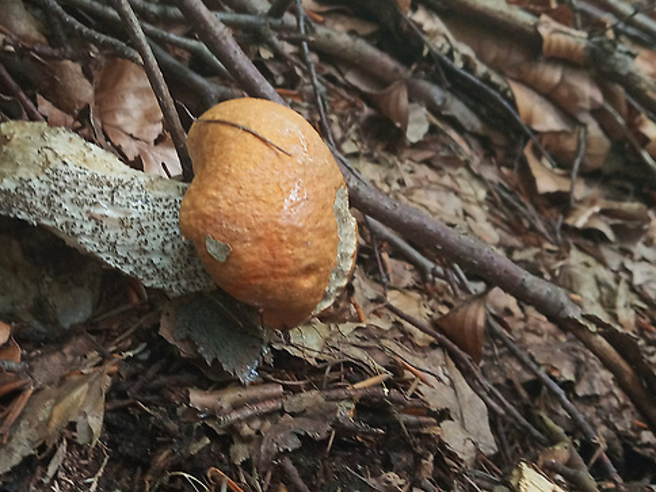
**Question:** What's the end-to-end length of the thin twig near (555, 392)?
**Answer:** 4 in

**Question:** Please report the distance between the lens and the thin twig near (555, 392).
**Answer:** 11 in

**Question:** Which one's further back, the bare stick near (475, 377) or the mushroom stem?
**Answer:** the bare stick

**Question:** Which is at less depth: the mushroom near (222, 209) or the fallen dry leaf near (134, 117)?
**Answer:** the mushroom

